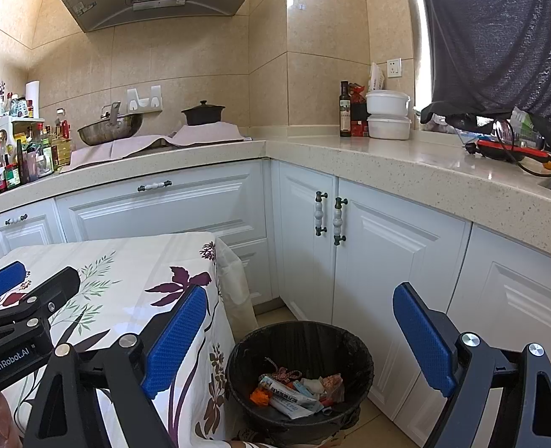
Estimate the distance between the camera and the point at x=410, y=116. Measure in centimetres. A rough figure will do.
approx. 89 cm
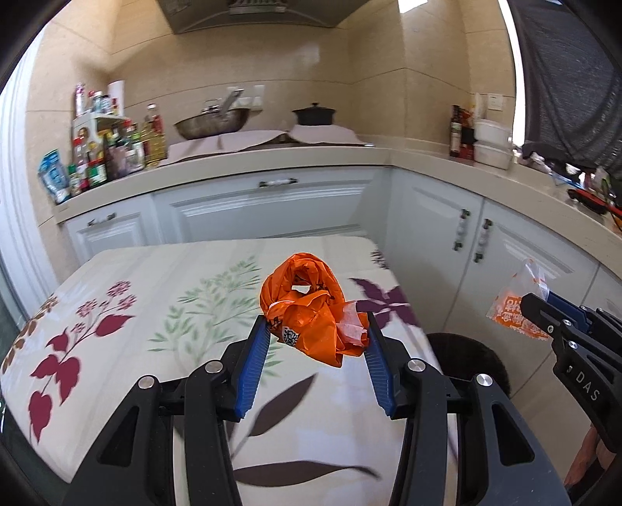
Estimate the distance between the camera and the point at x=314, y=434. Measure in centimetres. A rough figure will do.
approx. 17 cm
